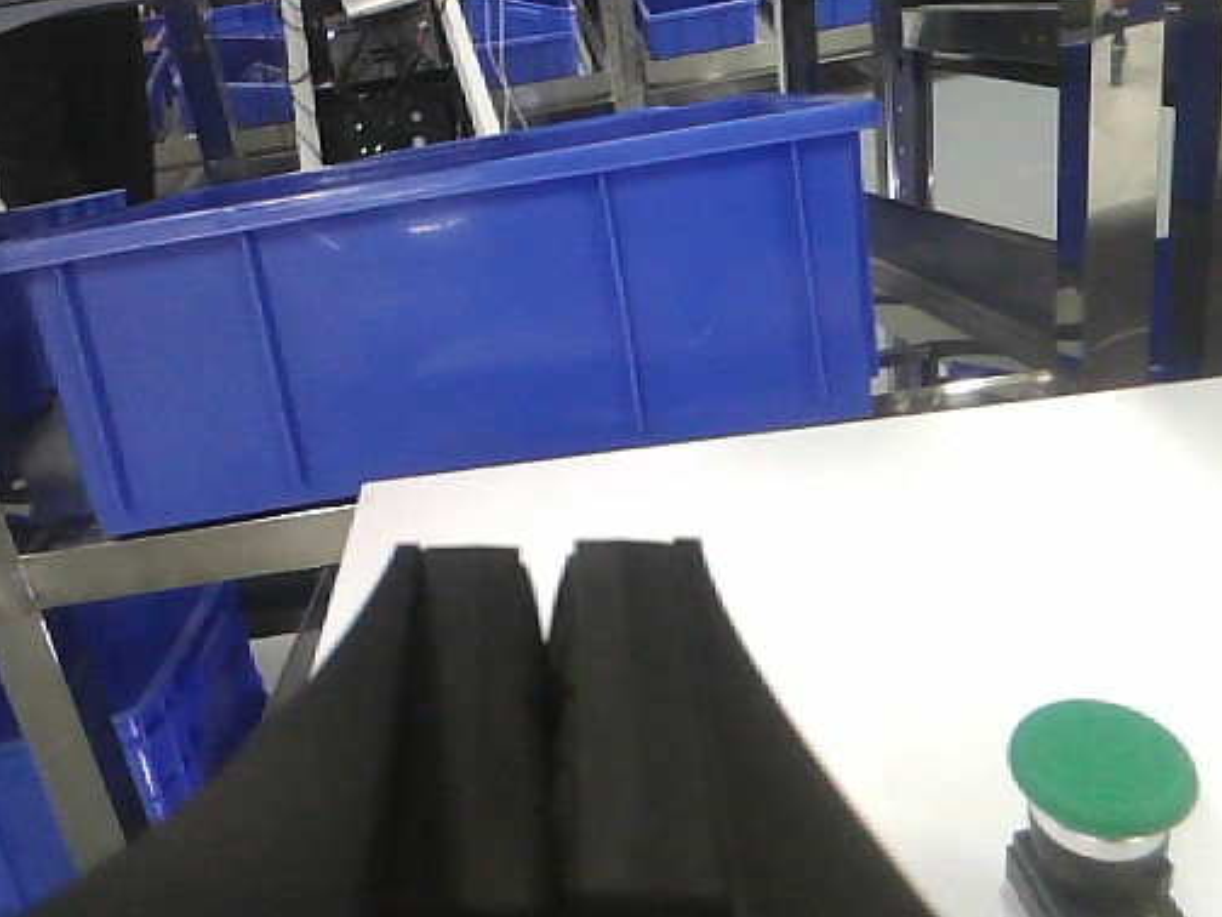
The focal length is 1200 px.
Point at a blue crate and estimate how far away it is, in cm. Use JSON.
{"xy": [638, 277], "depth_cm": 61.9}
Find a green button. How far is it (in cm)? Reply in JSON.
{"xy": [1097, 762], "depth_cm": 26.2}
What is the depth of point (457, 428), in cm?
63.5
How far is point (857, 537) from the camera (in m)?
0.47
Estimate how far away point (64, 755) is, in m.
0.73
